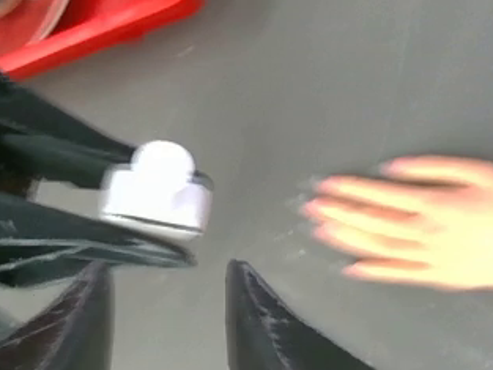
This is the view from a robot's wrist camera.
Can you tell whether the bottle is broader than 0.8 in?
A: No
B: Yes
B
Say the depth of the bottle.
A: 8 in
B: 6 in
A
